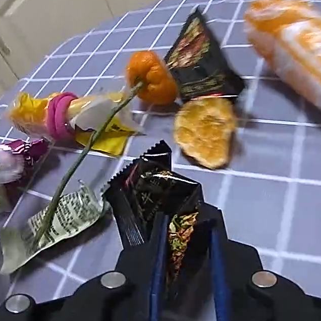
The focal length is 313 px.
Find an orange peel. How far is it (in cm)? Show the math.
Location: (207, 132)
Edges: (197, 163), (210, 96)
Size in pixels = sqrt((210 - 197)**2 + (163 - 96)**2) = 68 px
Actual size ~ 3.8 cm
Distance = focal length * actual size / size in pixels = 313 * 3.8 / 68 = 17.5 cm
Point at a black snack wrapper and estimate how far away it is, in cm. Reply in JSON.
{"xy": [157, 195], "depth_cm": 13.1}
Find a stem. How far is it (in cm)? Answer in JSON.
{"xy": [74, 166], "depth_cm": 18.4}
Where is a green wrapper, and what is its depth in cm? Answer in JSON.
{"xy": [64, 218], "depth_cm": 15.9}
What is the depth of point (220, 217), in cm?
11.9
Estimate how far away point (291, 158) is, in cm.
15.5
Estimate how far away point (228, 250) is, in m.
0.096
